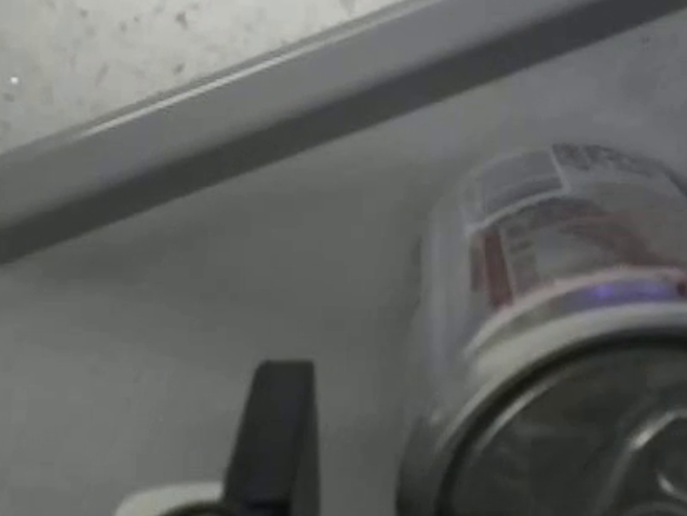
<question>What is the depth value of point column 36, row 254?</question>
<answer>About 0.238 metres from the camera.</answer>
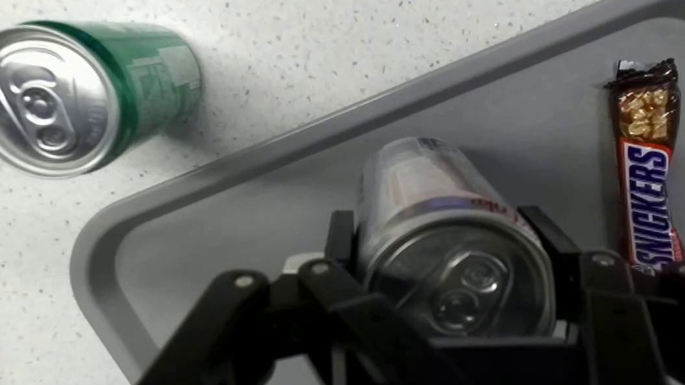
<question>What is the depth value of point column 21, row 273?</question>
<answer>About 0.305 metres from the camera.</answer>
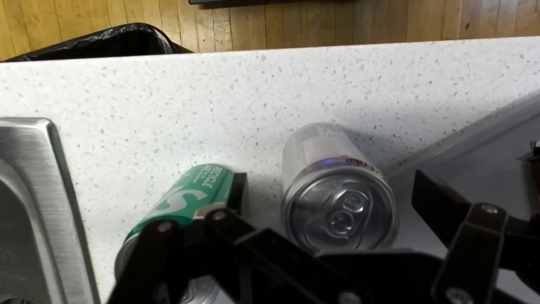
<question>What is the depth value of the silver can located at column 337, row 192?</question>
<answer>About 0.140 metres from the camera.</answer>
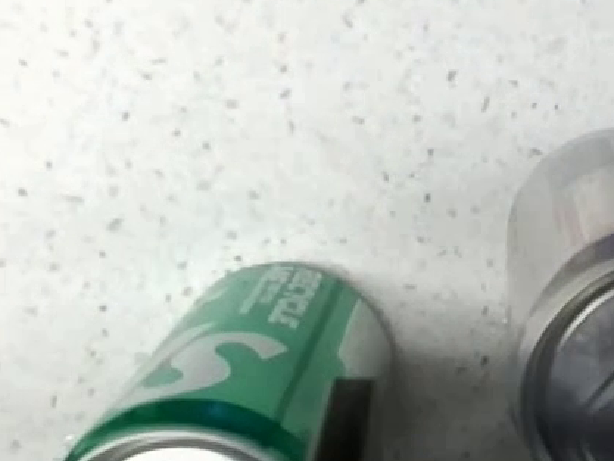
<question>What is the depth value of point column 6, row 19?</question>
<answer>About 0.279 metres from the camera.</answer>
